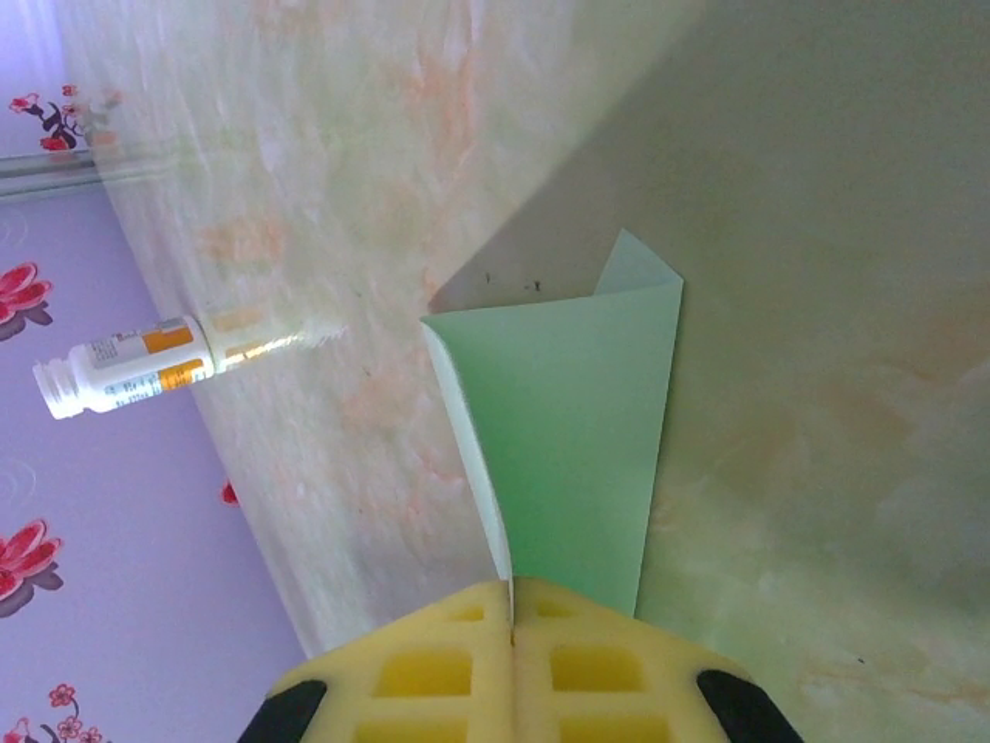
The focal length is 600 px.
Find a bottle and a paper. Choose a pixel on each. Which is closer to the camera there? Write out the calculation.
Bottle: at (112, 372), depth ≈ 41.7 cm
Paper: at (551, 386), depth ≈ 11.2 cm
Compare the depths: 11.2 < 41.7
Closer: paper
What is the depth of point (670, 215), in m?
0.094
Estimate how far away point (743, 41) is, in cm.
7.6
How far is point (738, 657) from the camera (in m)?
0.115
